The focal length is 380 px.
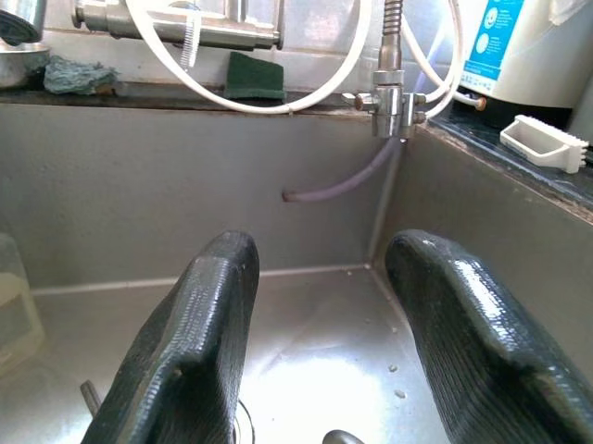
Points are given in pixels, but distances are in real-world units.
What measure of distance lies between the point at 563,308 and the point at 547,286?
0.060ft

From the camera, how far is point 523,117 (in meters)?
0.332

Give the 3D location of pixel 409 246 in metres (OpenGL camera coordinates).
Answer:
(0.027, -0.007, -0.089)

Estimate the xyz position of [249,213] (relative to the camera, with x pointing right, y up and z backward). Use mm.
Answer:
(-55, 5, -429)

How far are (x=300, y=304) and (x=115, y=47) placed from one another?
13.37 inches

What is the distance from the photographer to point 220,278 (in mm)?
67

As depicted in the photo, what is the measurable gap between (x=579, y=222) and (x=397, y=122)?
0.478ft

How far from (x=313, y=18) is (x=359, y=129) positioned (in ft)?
0.421

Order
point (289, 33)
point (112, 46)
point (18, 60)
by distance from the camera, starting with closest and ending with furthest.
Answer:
point (18, 60)
point (112, 46)
point (289, 33)

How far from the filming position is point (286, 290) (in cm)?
46.6

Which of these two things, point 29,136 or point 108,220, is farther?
point 108,220

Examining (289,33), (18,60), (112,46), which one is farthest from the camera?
(289,33)

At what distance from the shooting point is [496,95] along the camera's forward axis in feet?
1.230

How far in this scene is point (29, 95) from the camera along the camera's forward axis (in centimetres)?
32.2

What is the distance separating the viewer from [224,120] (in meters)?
0.371

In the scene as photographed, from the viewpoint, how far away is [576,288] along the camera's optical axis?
0.809 ft

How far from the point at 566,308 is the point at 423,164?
19.4 cm

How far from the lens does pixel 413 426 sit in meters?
0.328

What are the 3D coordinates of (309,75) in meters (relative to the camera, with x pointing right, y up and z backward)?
(0.014, 0.165, -0.425)

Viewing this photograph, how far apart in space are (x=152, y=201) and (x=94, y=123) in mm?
93

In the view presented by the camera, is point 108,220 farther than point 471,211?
Yes

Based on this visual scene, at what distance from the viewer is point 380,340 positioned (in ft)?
1.357

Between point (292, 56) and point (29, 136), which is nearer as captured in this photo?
point (29, 136)
